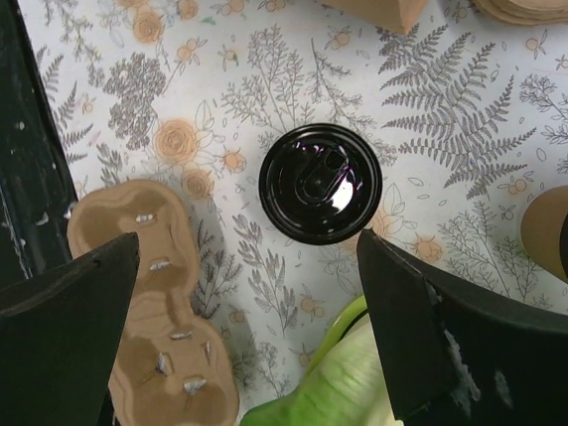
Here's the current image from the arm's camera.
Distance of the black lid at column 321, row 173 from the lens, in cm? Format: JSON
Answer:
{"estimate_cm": 29.9}
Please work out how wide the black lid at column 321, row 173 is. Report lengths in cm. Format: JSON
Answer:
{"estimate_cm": 8.8}
